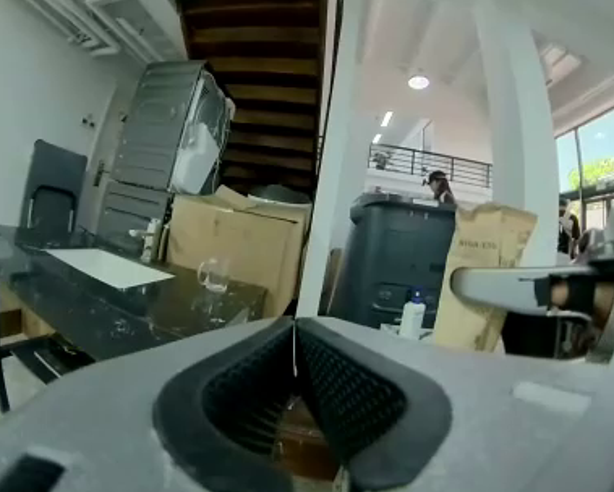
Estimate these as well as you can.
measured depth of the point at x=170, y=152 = 119.0 centimetres.
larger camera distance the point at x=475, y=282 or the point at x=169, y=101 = The point at x=169, y=101.
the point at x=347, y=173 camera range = 221.1 centimetres.
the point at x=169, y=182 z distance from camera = 120.3 centimetres.
